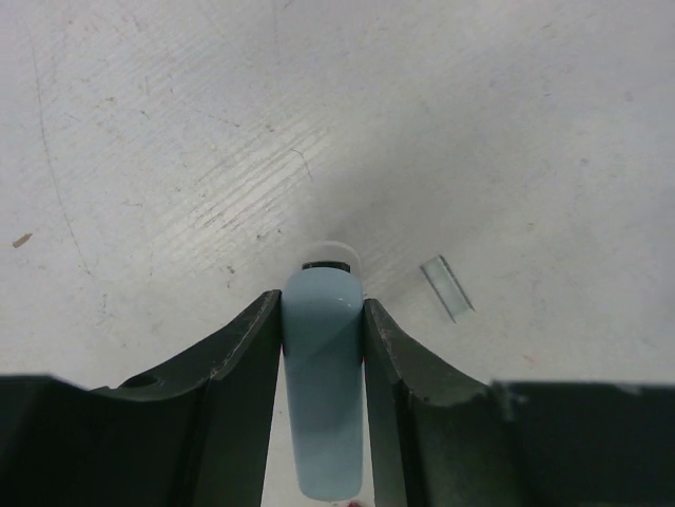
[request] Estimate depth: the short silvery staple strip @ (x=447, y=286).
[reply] I'd say 0.228 m.
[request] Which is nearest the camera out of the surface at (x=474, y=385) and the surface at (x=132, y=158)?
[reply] I'd say the surface at (x=474, y=385).
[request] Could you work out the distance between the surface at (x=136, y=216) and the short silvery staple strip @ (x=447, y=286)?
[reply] That's roughly 0.172 m.
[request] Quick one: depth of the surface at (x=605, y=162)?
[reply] Maybe 0.217 m.
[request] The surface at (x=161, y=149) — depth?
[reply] 0.213 m, roughly.
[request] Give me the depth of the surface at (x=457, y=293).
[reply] Somewhere near 0.229 m.
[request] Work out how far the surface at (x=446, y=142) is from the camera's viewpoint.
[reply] About 0.215 m from the camera.
